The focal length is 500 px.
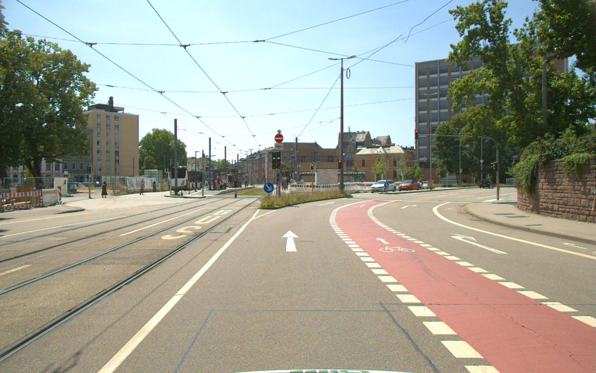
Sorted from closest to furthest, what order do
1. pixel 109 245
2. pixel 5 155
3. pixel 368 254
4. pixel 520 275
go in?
1. pixel 520 275
2. pixel 368 254
3. pixel 109 245
4. pixel 5 155

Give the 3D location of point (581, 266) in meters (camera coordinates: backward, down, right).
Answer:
(-9.83, 1.56, 5.46)

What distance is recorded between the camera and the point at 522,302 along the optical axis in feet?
22.2

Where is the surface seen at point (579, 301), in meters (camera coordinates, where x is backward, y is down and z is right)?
(-6.82, 1.53, 3.77)

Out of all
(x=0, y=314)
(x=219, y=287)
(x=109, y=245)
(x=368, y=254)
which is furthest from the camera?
(x=109, y=245)

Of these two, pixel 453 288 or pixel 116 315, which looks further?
pixel 453 288

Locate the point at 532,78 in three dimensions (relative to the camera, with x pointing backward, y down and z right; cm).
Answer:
(-3951, -786, 1809)

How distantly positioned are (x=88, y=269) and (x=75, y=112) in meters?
69.9

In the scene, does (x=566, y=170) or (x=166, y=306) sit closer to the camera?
(x=166, y=306)

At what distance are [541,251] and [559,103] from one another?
99.5 ft

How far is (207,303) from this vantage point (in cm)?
665

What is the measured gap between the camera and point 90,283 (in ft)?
25.9

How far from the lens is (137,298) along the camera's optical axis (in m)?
6.78

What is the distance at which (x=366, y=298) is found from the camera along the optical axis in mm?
7005

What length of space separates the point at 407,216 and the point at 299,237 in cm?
1085

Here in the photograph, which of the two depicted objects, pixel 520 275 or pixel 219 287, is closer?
pixel 219 287

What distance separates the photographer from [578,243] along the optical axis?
45.4 ft

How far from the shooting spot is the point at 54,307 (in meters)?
6.33

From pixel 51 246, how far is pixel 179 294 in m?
7.16

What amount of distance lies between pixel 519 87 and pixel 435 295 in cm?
3175

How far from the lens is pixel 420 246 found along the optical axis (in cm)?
1266

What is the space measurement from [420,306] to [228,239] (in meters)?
8.24

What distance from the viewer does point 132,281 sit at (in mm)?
8094
